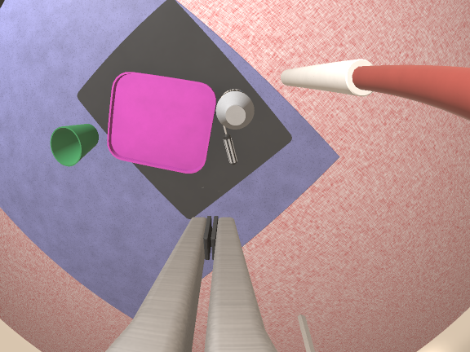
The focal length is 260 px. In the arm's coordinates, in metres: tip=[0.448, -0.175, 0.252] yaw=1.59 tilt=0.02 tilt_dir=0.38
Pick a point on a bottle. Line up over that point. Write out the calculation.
Bottle: at (235, 111)
Going straight down, the gripper lands at: (227, 118)
Gap right in the picture ≈ 0.013 m
Gap up in the picture ≈ 0.012 m
Picture right, in the arm's axes = (cos(yaw), sin(yaw)) = (cos(1.59), sin(1.59)) = (-0.019, 1.000)
Picture up, in the arm's axes = (-sin(yaw), cos(yaw)) = (-1.000, -0.019)
Move = gap right × picture right + gap up × picture up = 0.013 × (-0.019, 1.000) + 0.012 × (-1.000, -0.019) = (-0.012, 0.013) m
Goal = tip + move = (0.448, -0.175) + (-0.012, 0.013) = (0.436, -0.162) m
Distance to move = √((-0.012)² + 0.013²) = 0.018 m
Lined up to begin with (within 0.02 m)? 0.018 < 0.02, so yes
